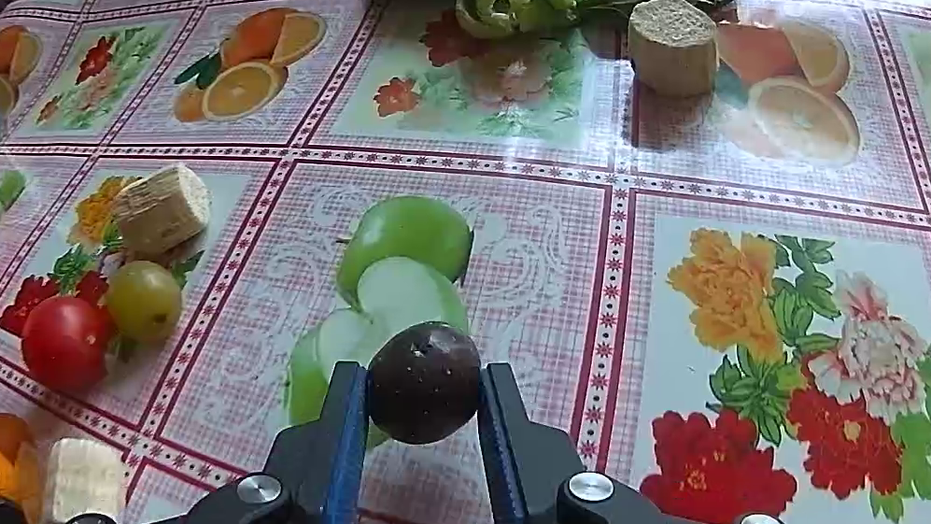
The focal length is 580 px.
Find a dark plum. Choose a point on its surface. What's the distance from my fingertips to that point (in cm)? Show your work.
Where the fingertips would meet: at (421, 389), depth ≈ 12.9 cm
Dark plum: at (425, 383), depth ≈ 11.2 cm
Forward = object depth - fingertip depth = 11.2 - 12.9 = -1.7 cm
Right of the fingertips ≈ 0.1 cm
Down from the fingertips ≈ -0.6 cm
Distance = √(forward² + right² + down²) = √((-1.7)² + 0.1² + (-0.6)²) = 1.8 cm
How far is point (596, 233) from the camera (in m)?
0.169
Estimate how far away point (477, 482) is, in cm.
13.0
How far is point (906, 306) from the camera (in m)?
0.127
